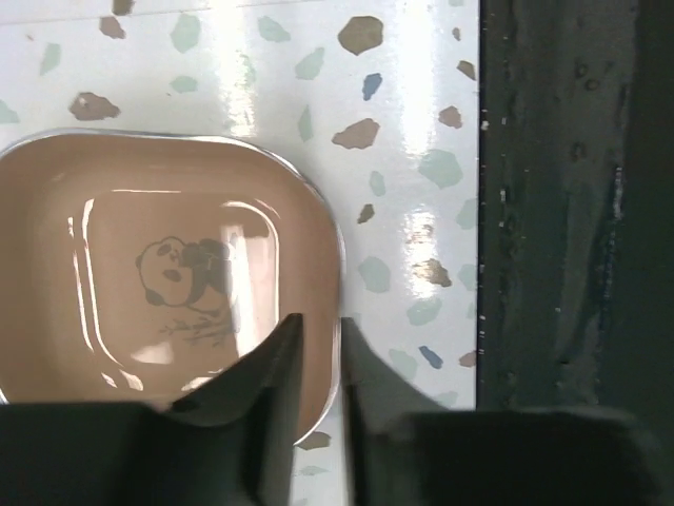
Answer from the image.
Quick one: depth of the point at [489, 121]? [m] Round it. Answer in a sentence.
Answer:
It's 0.18 m away.
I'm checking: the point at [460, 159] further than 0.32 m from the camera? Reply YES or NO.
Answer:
NO
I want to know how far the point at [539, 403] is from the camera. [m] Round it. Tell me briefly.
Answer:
Close to 0.22 m.
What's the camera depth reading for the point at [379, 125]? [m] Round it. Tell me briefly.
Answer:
0.18 m, roughly.
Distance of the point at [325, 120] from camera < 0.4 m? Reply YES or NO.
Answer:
YES
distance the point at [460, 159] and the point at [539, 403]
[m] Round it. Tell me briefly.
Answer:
Around 0.14 m.
